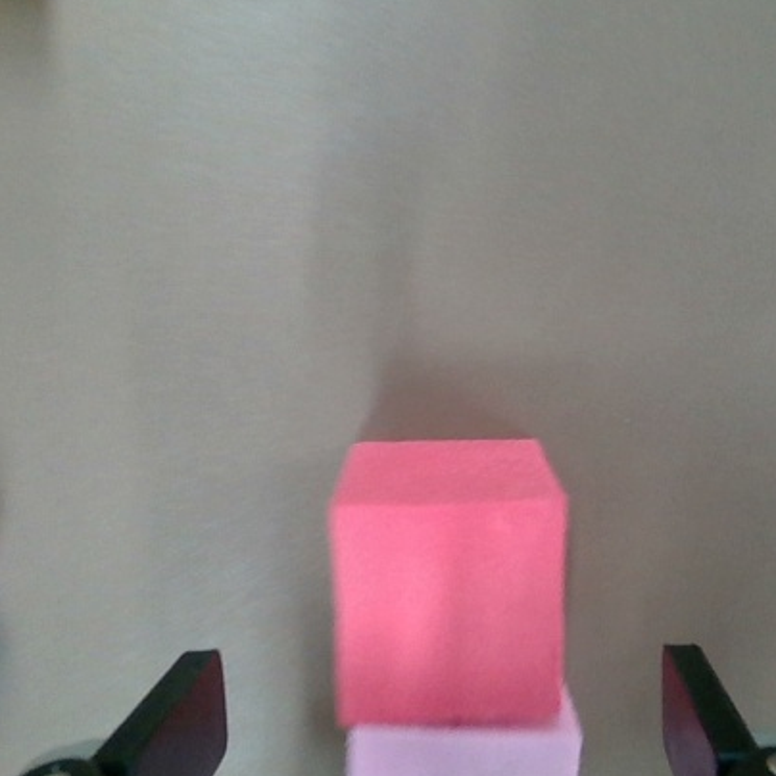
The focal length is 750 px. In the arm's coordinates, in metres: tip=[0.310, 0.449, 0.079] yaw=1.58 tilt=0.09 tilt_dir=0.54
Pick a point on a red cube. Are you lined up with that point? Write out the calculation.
Red cube: pixel (444, 579)
Spot straight below the gripper: (444, 604)
Offset right in the picture ~ 0.000 m
Offset up in the picture ~ 0.007 m
Picture right, in the arm's axes = (cos(yaw), sin(yaw)) = (cos(1.58), sin(1.58)) = (-0.009, 1.000)
Picture up, in the arm's axes = (-sin(yaw), cos(yaw)) = (-1.000, -0.009)
Move = offset right * picture right + offset up * picture up = 0.000 * (-0.009, 1.000) + 0.007 * (-1.000, -0.009) = (-0.007, 0.000) m
New position = tip + move = (0.310, 0.449) + (-0.007, 0.000) = (0.303, 0.449) m
Distance to move = sqrt((-0.007)**2 + 0.000**2) = 0.007 m
Lined up (within 0.02 m)? 0.007 < 0.02, so yes
